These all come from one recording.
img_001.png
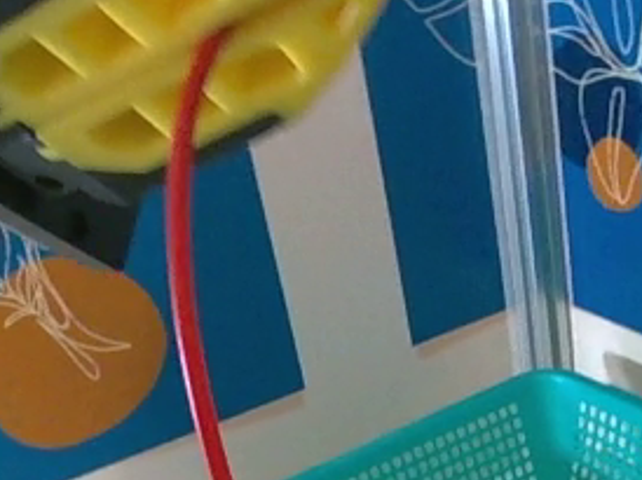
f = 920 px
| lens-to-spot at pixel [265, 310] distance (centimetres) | 78.5 |
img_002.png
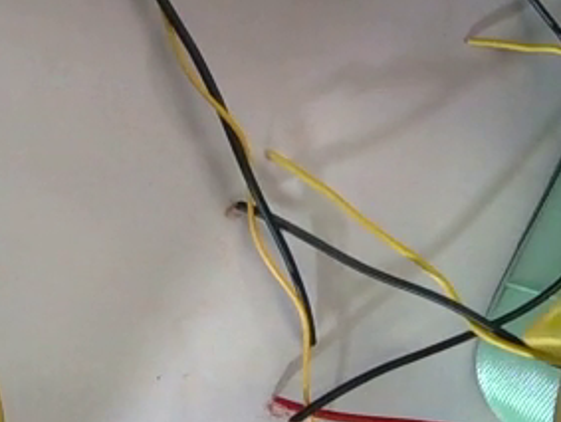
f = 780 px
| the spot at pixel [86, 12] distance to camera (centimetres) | 21.7 |
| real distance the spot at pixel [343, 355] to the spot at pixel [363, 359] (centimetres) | 1.0 |
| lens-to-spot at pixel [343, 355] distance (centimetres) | 29.3 |
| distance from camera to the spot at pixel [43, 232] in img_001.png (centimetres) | 17.2 |
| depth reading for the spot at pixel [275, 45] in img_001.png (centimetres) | 13.3 |
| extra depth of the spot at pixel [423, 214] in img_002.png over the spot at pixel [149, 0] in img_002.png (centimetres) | 7.8 |
